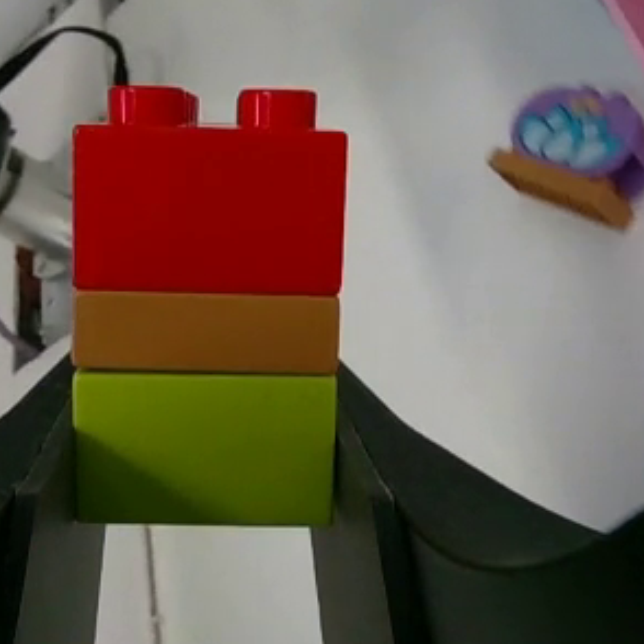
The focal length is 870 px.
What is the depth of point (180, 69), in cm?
70.7
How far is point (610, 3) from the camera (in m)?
0.349
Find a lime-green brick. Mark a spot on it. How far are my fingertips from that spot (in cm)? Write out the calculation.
Where the fingertips would meet: at (203, 374), depth ≈ 14.9 cm
Lime-green brick: at (176, 447), depth ≈ 10.1 cm
Ahead = object depth - fingertip depth = 10.1 - 14.9 = -4.8 cm
Right of the fingertips ≈ -0.2 cm
Down from the fingertips ≈ 0.2 cm
Straight-line distance = sqrt(ahead^2 + right^2 + down^2) = sqrt((-4.8)^2 + (-0.2)^2 + 0.2^2) = 4.8 cm
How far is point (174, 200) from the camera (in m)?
0.098
